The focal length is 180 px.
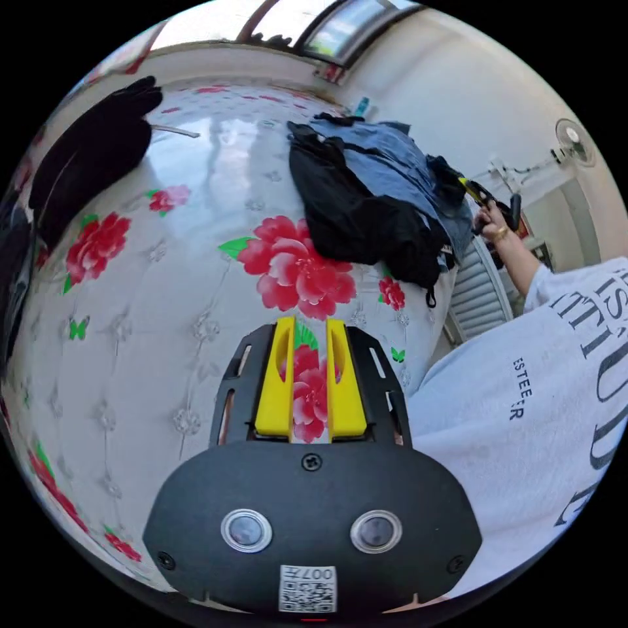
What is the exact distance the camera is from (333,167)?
354 mm

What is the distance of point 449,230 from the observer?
525 millimetres

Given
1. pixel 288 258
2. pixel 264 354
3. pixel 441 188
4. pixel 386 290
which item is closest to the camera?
pixel 264 354

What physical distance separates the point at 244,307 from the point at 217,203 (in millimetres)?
189

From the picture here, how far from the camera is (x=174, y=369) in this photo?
164 millimetres

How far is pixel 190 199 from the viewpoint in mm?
220

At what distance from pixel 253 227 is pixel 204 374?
0.717 feet

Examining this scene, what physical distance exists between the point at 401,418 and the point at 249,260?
0.809 feet

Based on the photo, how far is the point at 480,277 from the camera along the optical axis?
47.19 inches

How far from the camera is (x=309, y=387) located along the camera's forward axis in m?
0.23

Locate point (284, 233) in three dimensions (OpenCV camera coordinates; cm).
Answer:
(-5.2, -13.8, 27.5)

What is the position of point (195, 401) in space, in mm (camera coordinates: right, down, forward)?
(-133, 90, 165)

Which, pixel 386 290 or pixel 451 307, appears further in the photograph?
pixel 451 307

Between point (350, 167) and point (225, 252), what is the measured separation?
1.528ft

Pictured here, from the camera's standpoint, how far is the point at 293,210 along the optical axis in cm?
29.8

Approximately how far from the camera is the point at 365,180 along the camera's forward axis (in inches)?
17.07

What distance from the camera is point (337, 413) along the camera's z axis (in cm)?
6.7

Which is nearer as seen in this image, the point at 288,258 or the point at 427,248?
the point at 288,258

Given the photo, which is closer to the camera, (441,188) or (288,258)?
(288,258)

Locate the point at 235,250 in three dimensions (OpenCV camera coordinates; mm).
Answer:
(-113, -95, 232)

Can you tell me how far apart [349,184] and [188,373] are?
481mm

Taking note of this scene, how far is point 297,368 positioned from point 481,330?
1989mm

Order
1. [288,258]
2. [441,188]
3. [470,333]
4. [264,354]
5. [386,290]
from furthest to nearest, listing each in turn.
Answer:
[470,333], [441,188], [386,290], [288,258], [264,354]
